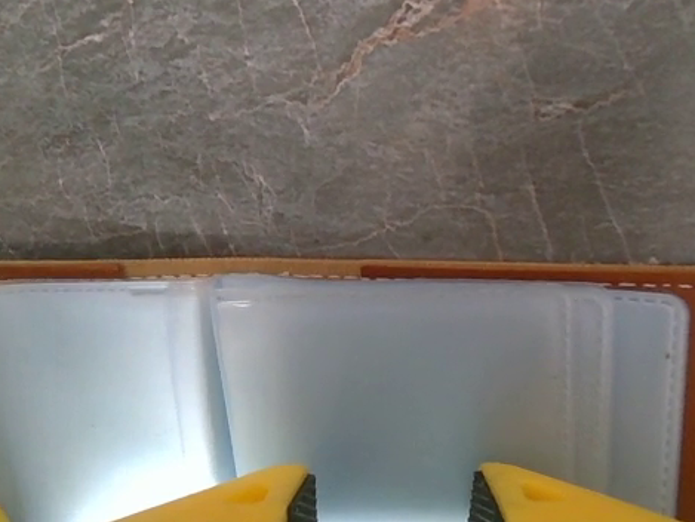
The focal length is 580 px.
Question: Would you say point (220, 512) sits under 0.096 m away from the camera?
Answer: Yes

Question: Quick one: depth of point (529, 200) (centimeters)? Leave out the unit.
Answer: 8.5

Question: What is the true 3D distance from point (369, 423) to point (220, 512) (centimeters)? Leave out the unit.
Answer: 2.8

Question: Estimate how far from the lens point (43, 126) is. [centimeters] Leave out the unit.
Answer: 11.2

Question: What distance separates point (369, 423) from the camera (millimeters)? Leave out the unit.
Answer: 93

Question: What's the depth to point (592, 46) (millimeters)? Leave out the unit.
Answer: 78

